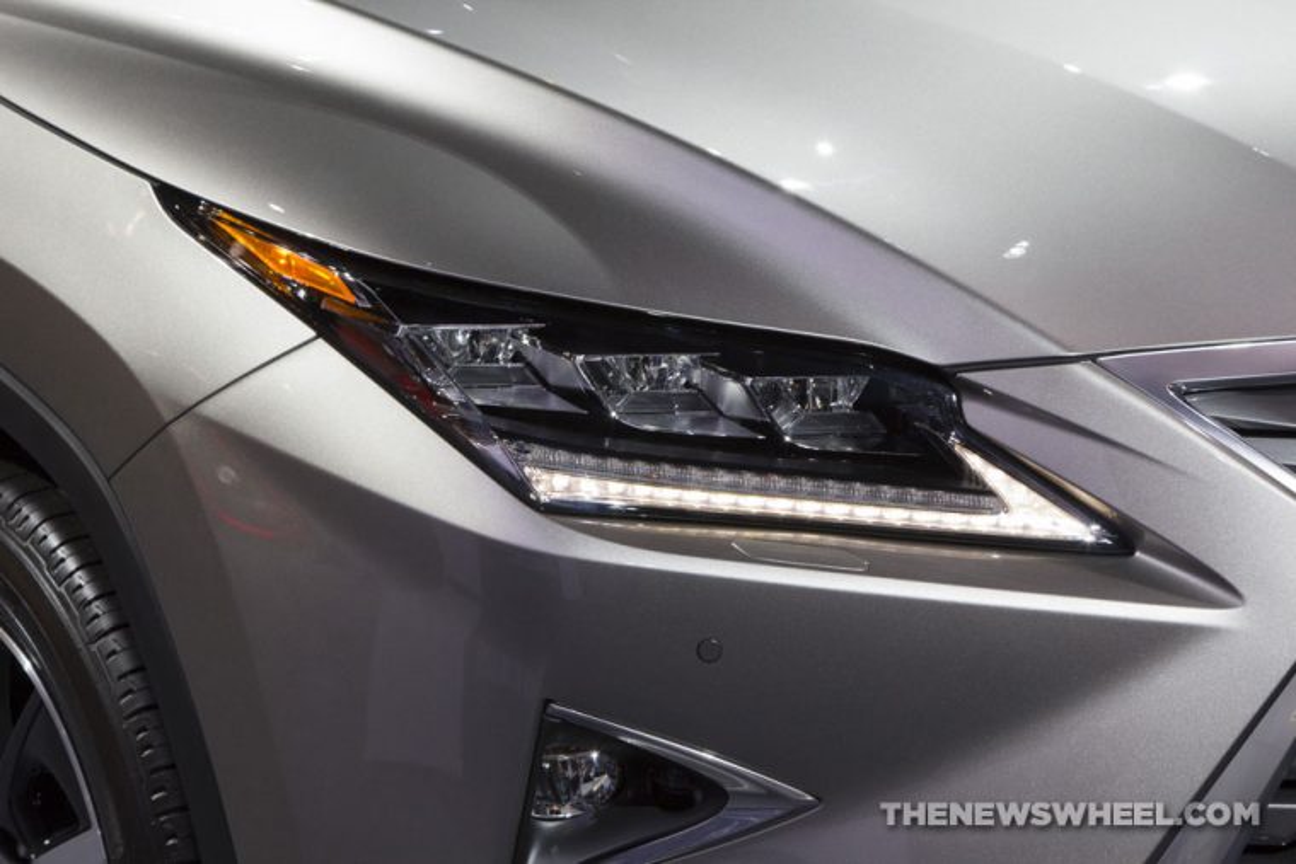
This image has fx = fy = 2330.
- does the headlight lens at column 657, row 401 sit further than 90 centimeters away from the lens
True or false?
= True
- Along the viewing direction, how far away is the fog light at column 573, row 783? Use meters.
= 1.740
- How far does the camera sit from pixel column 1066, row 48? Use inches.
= 79.5
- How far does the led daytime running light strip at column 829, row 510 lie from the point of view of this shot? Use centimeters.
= 172.0
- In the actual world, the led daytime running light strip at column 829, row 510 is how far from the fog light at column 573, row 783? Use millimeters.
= 280
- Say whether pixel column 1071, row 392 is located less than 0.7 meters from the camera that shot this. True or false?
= False
